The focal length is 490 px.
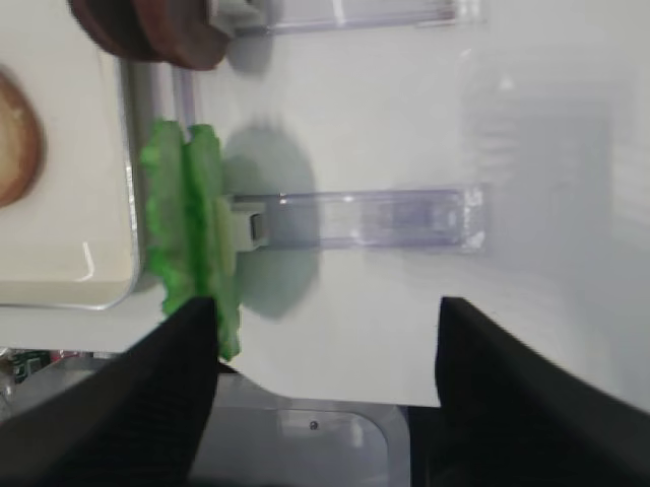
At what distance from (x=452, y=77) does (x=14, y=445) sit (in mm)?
260

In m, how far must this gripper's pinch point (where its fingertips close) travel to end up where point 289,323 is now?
0.185

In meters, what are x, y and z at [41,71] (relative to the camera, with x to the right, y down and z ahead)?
(-0.174, -0.095, 0.304)

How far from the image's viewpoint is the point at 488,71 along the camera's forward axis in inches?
10.57

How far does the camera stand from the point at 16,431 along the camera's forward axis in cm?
6.5

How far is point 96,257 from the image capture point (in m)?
0.315

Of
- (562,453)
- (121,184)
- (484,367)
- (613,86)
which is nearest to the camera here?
(562,453)

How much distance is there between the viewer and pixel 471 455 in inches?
3.91

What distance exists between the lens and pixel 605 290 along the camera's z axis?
0.275 meters

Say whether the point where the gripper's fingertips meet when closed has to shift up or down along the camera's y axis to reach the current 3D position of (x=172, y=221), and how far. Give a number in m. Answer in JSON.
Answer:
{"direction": "up", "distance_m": 0.027}

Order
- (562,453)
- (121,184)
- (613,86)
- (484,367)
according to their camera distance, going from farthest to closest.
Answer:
(121,184) > (613,86) > (484,367) > (562,453)

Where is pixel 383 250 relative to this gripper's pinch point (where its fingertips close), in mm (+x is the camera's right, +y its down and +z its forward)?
(33, -12, 167)

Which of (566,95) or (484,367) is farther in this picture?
(566,95)

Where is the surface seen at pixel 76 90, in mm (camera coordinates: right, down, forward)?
(-152, -83, 303)

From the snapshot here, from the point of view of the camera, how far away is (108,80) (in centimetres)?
29.9

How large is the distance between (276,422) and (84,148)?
0.376 m

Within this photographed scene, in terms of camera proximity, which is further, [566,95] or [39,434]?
[566,95]

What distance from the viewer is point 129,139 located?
0.282m

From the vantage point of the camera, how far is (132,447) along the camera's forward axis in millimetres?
73

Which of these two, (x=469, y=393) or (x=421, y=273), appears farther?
(x=421, y=273)

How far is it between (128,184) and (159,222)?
124mm

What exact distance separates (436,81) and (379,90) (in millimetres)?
31

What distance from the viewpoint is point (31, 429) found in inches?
2.59

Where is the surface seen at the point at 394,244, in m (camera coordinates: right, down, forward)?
(0.039, 0.009, 0.288)

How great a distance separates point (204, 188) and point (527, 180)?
0.567 feet

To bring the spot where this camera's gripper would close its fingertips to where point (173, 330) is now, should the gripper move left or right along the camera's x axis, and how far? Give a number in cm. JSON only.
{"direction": "left", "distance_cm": 3.0}

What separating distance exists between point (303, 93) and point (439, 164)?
0.087 m
